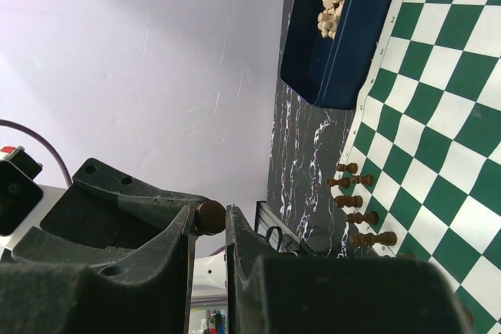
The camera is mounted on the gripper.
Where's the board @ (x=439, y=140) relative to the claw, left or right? right
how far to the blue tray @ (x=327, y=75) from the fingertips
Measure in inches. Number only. 13.5
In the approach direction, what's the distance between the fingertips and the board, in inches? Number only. 5.4
